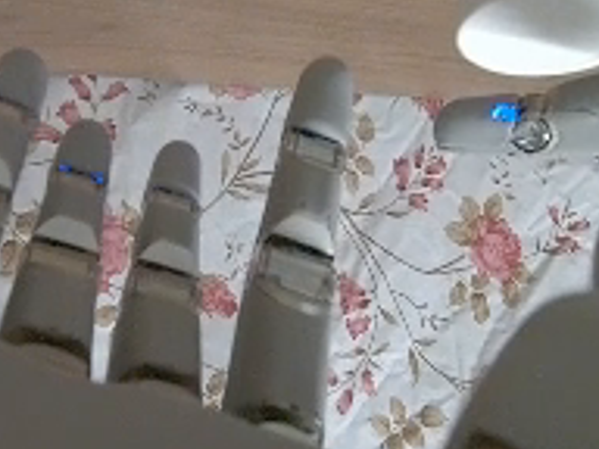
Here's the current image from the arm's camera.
Quick one: depth of the spot at pixel (419, 76)?
=> approx. 633 mm
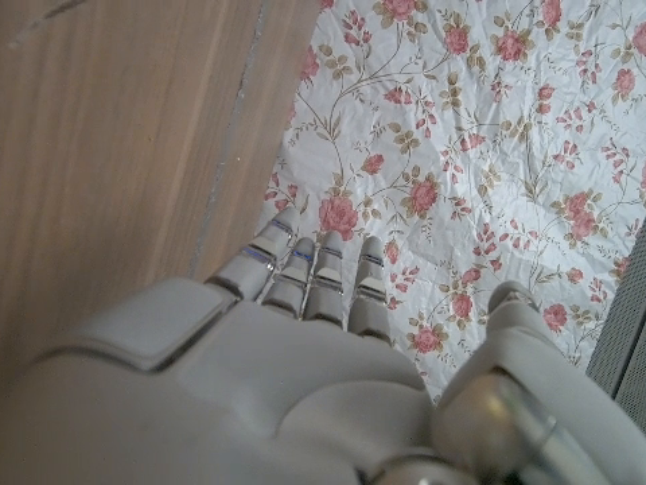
Quick one: depth of the spot at pixel (424, 100)?
=> approx. 574 mm
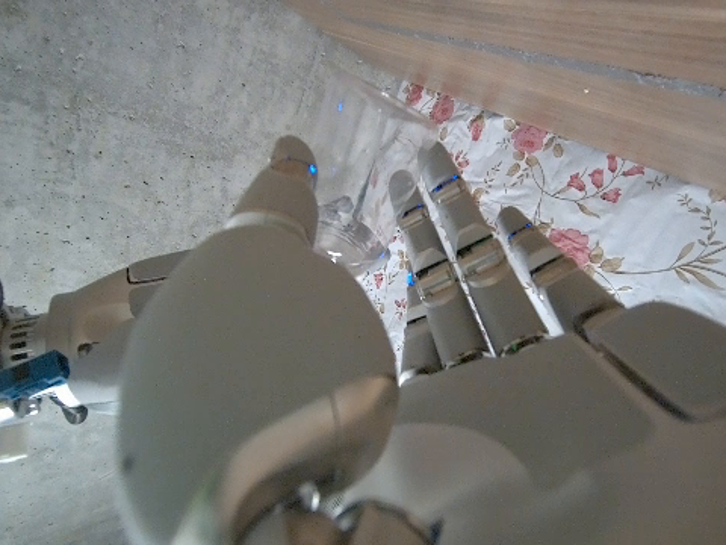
Quick one: depth of the spot at pixel (282, 120)?
=> approx. 761 mm
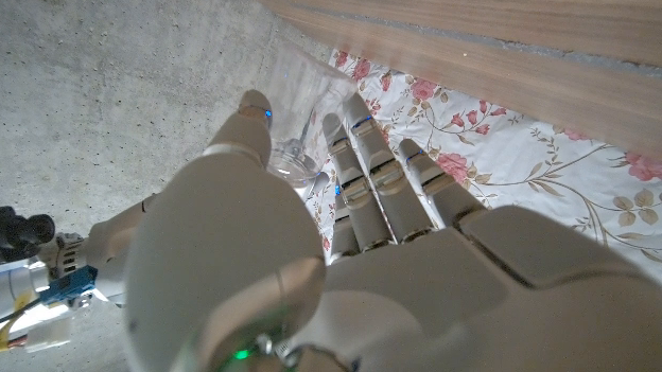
Quick one: depth of the spot at pixel (50, 93)?
=> approx. 503 mm
